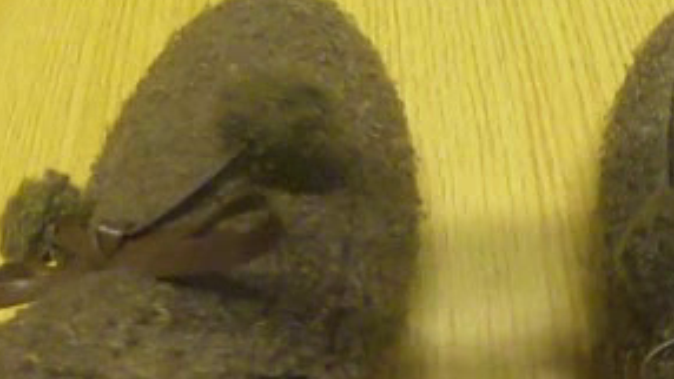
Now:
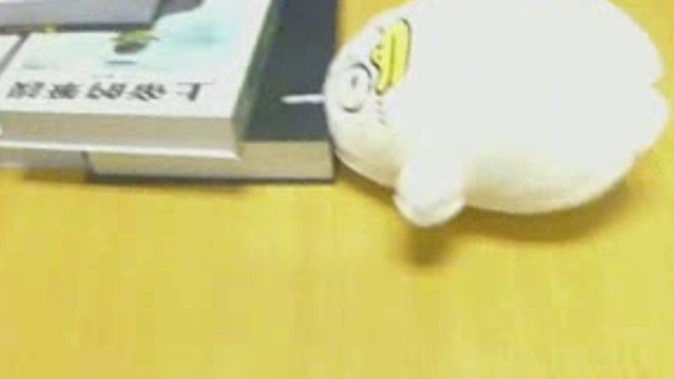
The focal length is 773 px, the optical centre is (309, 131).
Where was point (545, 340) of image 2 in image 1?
out of view
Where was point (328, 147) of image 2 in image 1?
out of view
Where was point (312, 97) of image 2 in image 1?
out of view
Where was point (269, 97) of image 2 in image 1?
out of view
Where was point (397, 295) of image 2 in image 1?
out of view
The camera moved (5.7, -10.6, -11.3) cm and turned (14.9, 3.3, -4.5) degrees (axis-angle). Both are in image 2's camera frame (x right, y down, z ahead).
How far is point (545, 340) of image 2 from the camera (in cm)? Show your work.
Same point in image 1: out of view, so can't triangulate
Depth ≈ 35.0 cm
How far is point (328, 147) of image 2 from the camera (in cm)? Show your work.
Same point in image 1: out of view, so can't triangulate
Depth ≈ 44.5 cm
